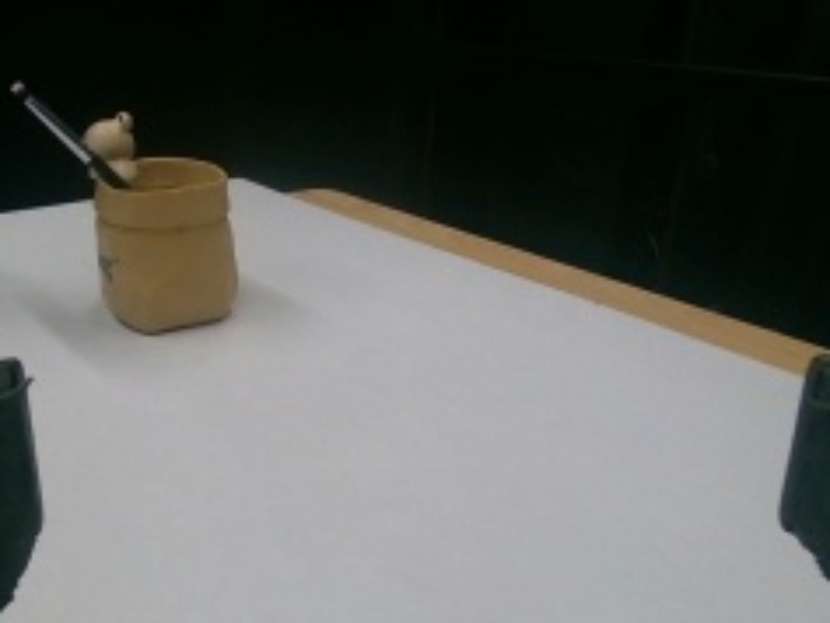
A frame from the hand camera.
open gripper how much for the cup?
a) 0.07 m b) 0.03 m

a

